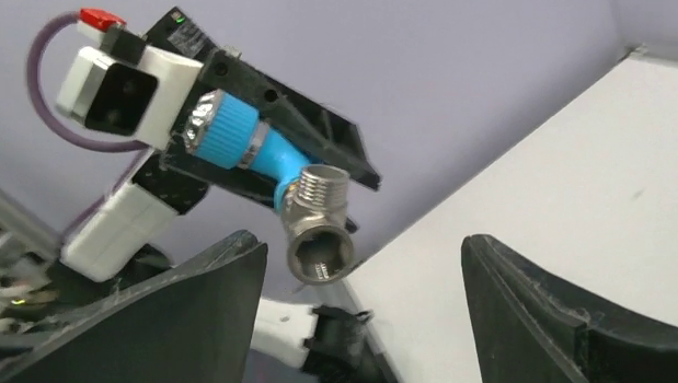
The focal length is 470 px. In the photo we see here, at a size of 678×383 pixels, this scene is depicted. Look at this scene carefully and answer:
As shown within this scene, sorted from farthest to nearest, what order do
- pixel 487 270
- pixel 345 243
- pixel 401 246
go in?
pixel 401 246
pixel 345 243
pixel 487 270

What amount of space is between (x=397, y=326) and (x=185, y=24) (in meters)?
0.534

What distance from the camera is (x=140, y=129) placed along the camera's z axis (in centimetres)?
27.7

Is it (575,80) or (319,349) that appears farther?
(575,80)

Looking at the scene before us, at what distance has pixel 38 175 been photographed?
2.286 feet

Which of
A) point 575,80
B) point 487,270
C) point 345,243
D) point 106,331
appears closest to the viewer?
point 106,331

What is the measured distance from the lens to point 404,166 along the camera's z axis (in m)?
0.881

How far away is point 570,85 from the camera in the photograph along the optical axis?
92.2 centimetres

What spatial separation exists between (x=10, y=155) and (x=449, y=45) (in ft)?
2.271

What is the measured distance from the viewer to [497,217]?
75.9 centimetres

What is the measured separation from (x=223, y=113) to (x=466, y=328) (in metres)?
0.518

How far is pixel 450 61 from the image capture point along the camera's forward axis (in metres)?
0.826

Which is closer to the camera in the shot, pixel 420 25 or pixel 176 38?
pixel 176 38

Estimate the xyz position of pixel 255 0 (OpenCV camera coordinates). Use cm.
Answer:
(-12.1, -28.0, 69.4)

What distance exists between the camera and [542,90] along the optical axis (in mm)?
906

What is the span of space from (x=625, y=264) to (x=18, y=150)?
825mm

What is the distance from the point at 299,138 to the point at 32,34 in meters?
0.548

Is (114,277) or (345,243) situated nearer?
(345,243)

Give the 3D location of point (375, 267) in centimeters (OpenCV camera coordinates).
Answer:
(6.6, 13.6, 84.5)

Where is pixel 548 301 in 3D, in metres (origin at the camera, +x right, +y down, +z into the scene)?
(0.039, 0.021, 0.086)

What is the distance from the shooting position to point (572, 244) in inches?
25.09

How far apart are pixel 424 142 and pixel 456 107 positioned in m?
0.088

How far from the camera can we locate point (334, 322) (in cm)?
59.5
